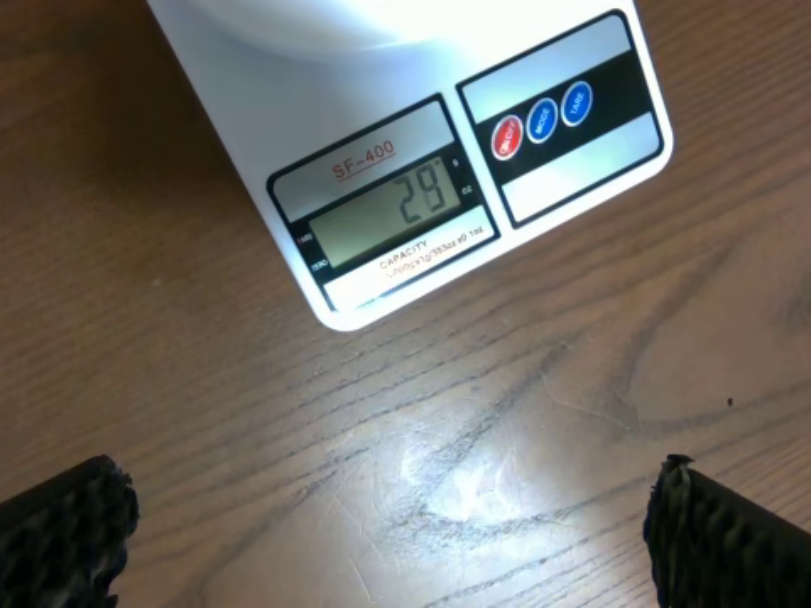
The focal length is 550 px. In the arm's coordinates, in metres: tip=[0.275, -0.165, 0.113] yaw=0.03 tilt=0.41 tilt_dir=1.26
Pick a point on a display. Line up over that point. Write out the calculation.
Display: pixel (396, 208)
Where the gripper would land: (350, 369)
Offset right in the picture: about 0.015 m
Offset up in the picture: about 0.061 m
Picture right, in the arm's axes = (cos(yaw), sin(yaw)) = (cos(0.03), sin(0.03)) = (1.000, 0.030)
Picture up, in the arm's axes = (-sin(yaw), cos(yaw)) = (-0.030, 1.000)
Move = offset right * picture right + offset up * picture up = 0.015 * (1.000, 0.030) + 0.061 * (-0.030, 1.000) = (0.013, 0.061) m
Goal = tip + move = (0.275, -0.165) + (0.013, 0.061) = (0.288, -0.104) m
Length of the move = sqrt(0.013^2 + 0.061^2) = 0.062 m
Lined up already (within 0.02 m)? 0.062 >= 0.02, so no
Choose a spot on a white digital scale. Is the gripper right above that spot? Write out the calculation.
White digital scale: pixel (421, 151)
Where the gripper would land: (350, 369)
Offset right in the picture: about 0.022 m
Offset up in the picture: about 0.080 m
Picture right, in the arm's axes = (cos(yaw), sin(yaw)) = (cos(0.03), sin(0.03)) = (1.000, 0.030)
Picture up, in the arm's axes = (-sin(yaw), cos(yaw)) = (-0.030, 1.000)
Move = offset right * picture right + offset up * picture up = 0.022 * (1.000, 0.030) + 0.080 * (-0.030, 1.000) = (0.020, 0.081) m
Goal = tip + move = (0.275, -0.165) + (0.020, 0.081) = (0.295, -0.084) m
Length of the move = sqrt(0.020^2 + 0.081^2) = 0.083 m
Lined up (within 0.02 m)? 0.083 >= 0.02, so no
